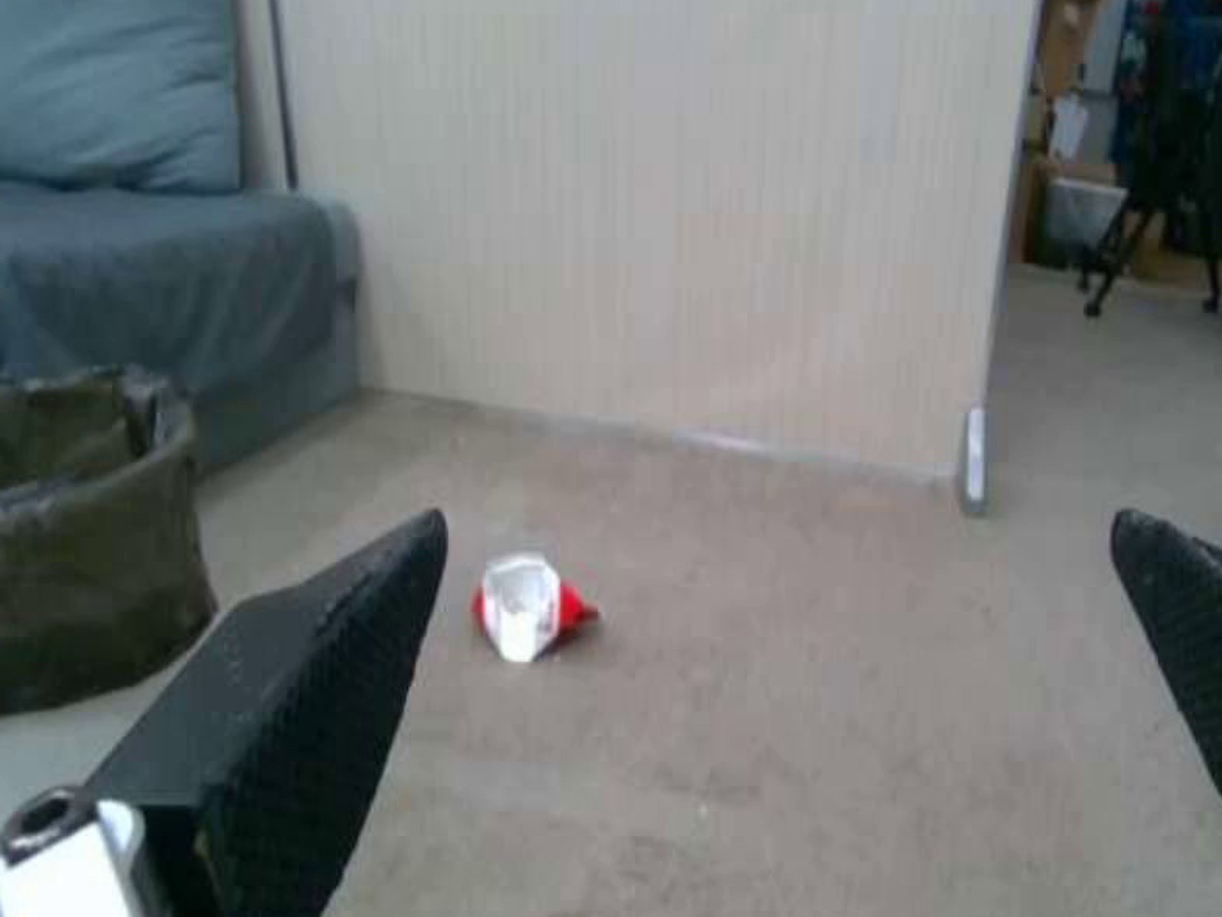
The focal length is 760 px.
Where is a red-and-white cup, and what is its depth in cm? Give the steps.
Location: (526, 606)
Opposite edges: (483, 632), (561, 578)
Apparent span = sqrt((561 - 483)^2 + (632 - 578)^2) = 95 px
True span: about 10.2 cm
Distance from the camera = focal length * true span / apparent span = 760 * 10.2 / 95 = 81.6 cm
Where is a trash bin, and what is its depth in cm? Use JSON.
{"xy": [73, 527], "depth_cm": 47.2}
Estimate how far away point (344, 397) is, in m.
1.51
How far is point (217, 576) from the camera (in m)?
0.93
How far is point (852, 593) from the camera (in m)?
1.02
